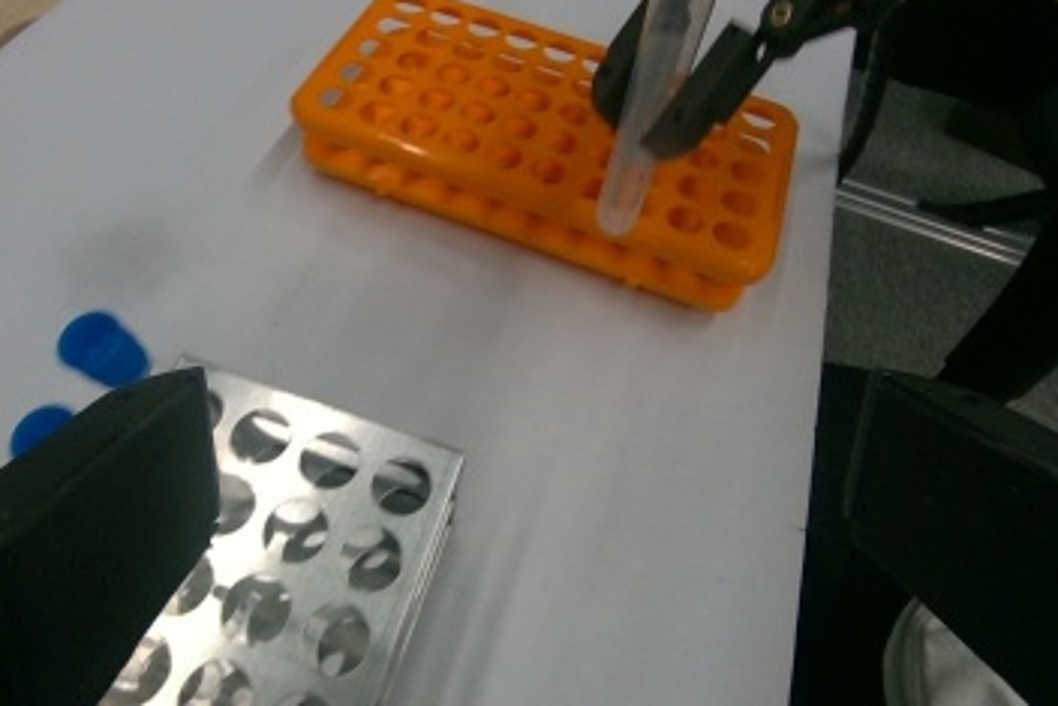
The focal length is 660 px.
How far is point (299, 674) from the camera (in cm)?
17.1
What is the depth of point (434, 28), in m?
0.357
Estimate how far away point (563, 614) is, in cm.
25.5
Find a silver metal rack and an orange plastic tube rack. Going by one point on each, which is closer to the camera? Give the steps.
Silver metal rack: pixel (317, 572), depth ≈ 18.5 cm
Orange plastic tube rack: pixel (542, 133), depth ≈ 32.3 cm
Depths: 18.5 < 32.3
Closer: silver metal rack
